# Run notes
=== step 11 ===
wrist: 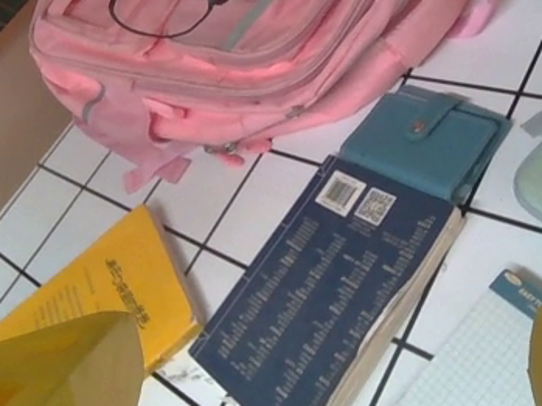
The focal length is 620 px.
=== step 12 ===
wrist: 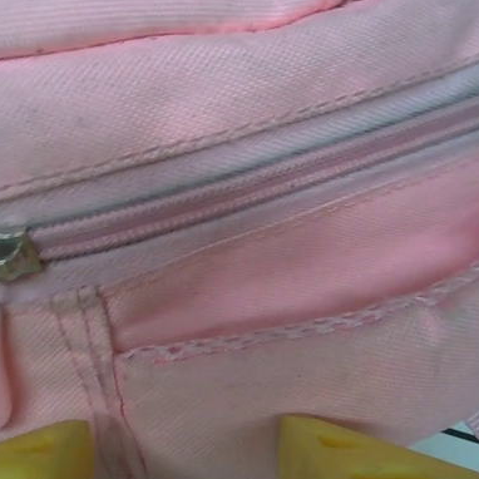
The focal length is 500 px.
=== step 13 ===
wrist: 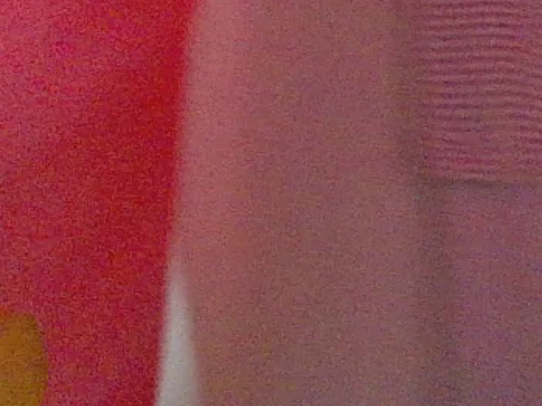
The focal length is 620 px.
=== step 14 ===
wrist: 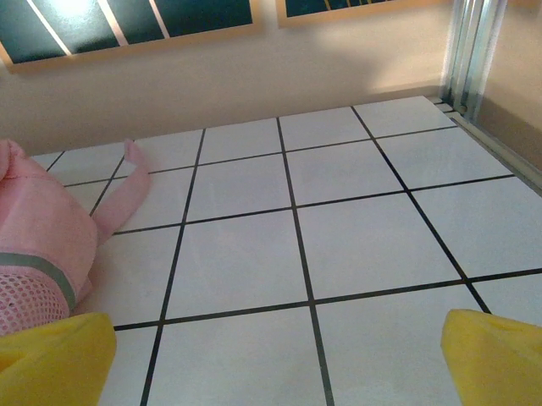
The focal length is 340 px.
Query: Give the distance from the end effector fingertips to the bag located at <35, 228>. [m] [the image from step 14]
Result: It measures 0.182 m.
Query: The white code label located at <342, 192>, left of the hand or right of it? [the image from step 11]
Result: Right, I think.
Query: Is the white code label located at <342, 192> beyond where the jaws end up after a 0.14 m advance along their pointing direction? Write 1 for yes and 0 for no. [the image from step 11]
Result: 1
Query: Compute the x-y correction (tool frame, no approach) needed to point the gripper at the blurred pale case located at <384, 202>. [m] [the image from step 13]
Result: Adjust 0.006 m to the right and 0.030 m up.
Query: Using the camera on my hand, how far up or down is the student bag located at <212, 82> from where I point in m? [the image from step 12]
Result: A correction of 0.063 m up.
